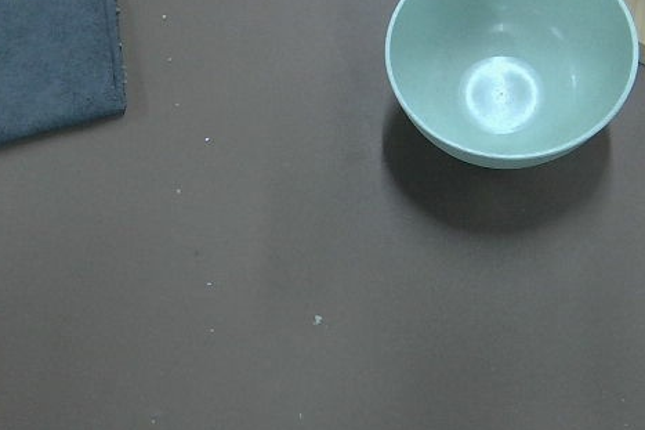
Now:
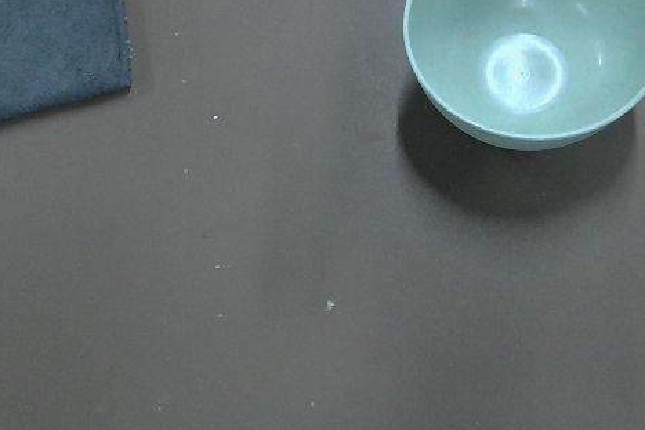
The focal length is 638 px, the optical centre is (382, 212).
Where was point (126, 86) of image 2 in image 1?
[120, 109]
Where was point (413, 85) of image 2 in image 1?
[396, 107]
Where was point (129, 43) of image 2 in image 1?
[123, 68]
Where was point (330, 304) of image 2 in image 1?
[318, 318]
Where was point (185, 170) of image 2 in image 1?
[178, 190]
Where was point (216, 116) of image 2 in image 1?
[207, 138]
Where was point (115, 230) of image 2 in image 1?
[110, 249]
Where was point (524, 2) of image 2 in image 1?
[501, 26]
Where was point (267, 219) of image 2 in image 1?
[257, 236]
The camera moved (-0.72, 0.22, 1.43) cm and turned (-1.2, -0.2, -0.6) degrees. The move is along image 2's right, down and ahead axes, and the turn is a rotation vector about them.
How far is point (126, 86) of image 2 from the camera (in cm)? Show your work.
In image 1: (120, 109)
Lens distortion: small
With the camera's turn undone = (120, 109) rotated by (1.2, 0.2, 0.6) degrees = (123, 93)
Parallax in y = 93 − 86 = 7 px, too small to triangulate
Depth ≈ 40.1 cm
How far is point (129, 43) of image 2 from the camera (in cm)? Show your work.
In image 1: (123, 68)
Lens distortion: small
With the camera's turn undone = (123, 68) rotated by (1.2, 0.2, 0.6) degrees = (126, 51)
Parallax in y = 51 − 43 = 8 px, too small to triangulate
Depth ≈ 41.4 cm
